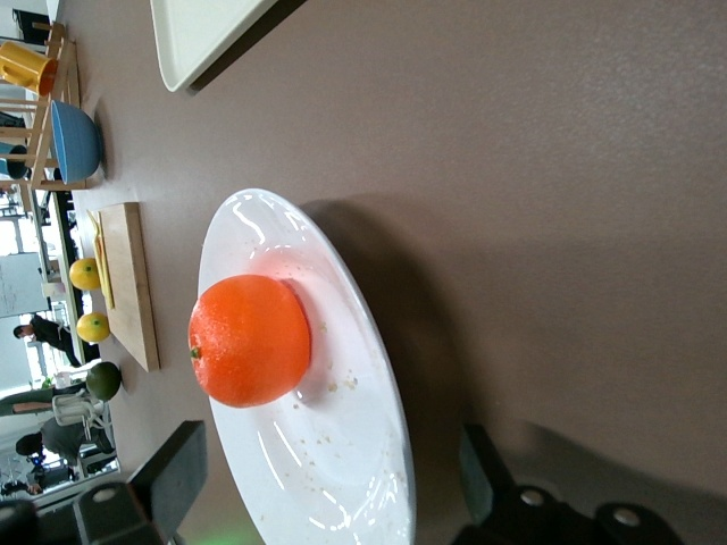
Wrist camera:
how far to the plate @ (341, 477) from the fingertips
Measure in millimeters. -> 92 mm away.
